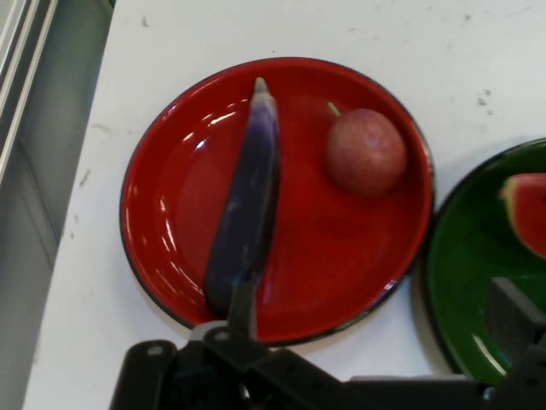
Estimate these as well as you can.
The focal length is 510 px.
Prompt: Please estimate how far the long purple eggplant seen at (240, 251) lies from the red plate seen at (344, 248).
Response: About 83 millimetres.

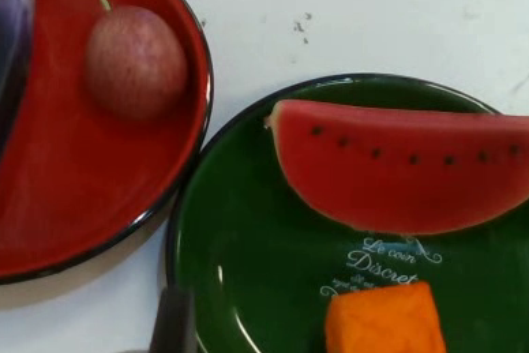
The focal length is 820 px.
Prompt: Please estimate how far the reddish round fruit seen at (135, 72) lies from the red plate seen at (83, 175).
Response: About 71 millimetres.

